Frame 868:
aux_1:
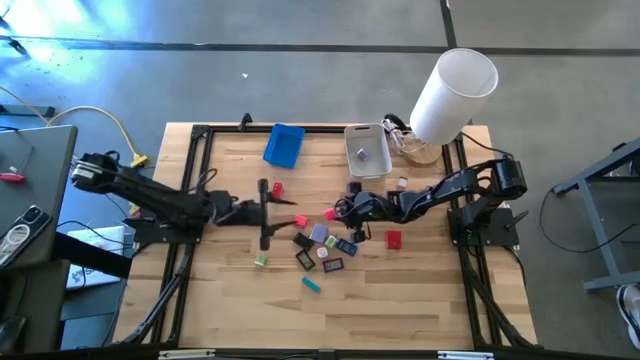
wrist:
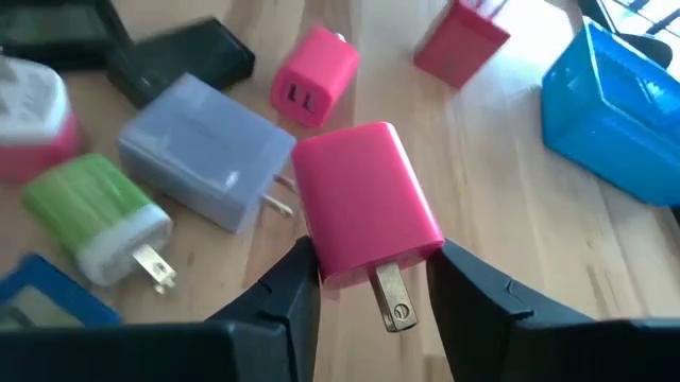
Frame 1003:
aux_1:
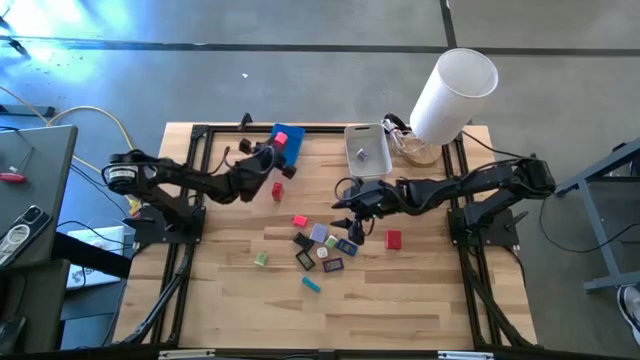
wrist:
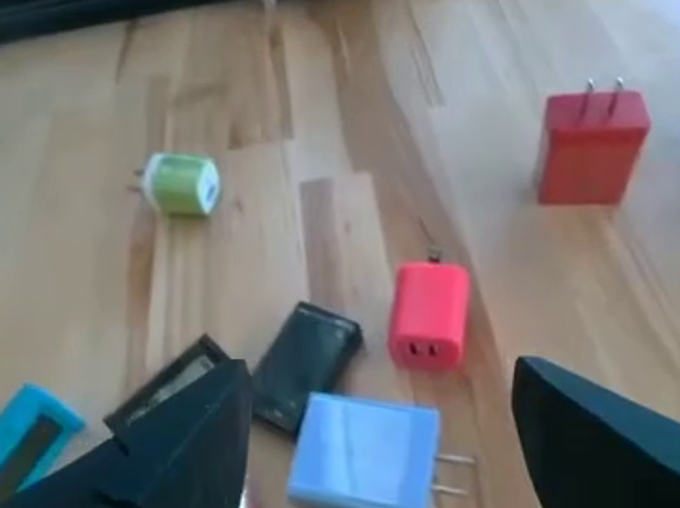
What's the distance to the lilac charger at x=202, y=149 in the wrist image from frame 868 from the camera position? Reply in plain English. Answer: About 13.8 centimeters.
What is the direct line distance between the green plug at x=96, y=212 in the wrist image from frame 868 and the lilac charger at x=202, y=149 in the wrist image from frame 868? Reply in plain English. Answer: Just about 4.3 centimeters.
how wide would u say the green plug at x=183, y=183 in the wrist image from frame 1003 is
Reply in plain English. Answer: 4.6 centimeters, roughly.
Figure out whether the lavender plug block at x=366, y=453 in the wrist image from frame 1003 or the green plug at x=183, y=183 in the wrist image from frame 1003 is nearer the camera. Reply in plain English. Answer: The lavender plug block is the nearer one.
